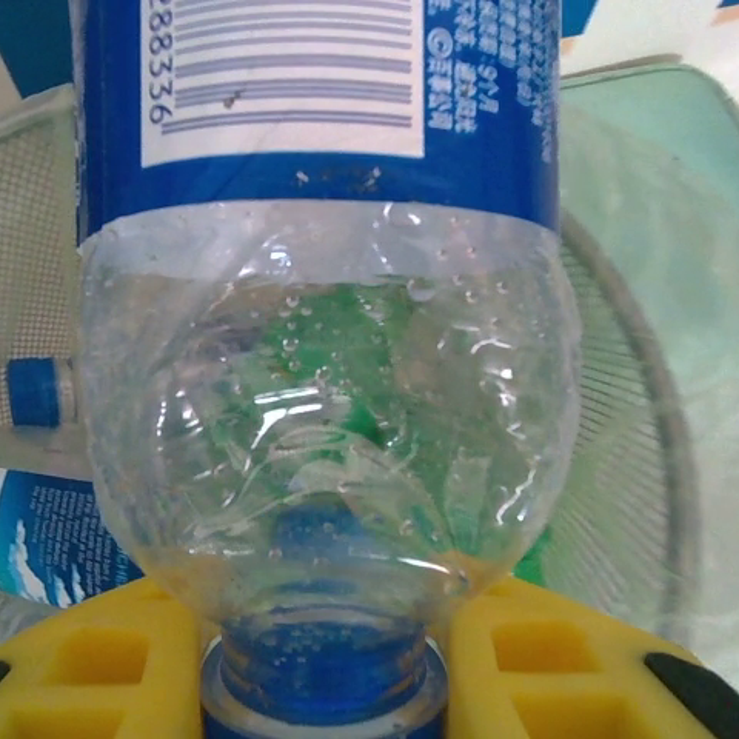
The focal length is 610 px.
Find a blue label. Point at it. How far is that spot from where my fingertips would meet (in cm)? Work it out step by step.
Where the fingertips would meet: pixel (325, 594), depth ≈ 9.4 cm
Blue label: pixel (401, 100), depth ≈ 6.5 cm
Ahead = object depth - fingertip depth = 6.5 - 9.4 = -2.9 cm
Right of the fingertips ≈ 0.8 cm
Down from the fingertips ≈ -6.4 cm
Straight-line distance = sqrt(ahead^2 + right^2 + down^2) = sqrt((-2.9)^2 + 0.8^2 + (-6.4)^2) = 7.1 cm
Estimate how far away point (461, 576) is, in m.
0.07
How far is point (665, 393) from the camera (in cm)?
16.4
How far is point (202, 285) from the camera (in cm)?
6.9
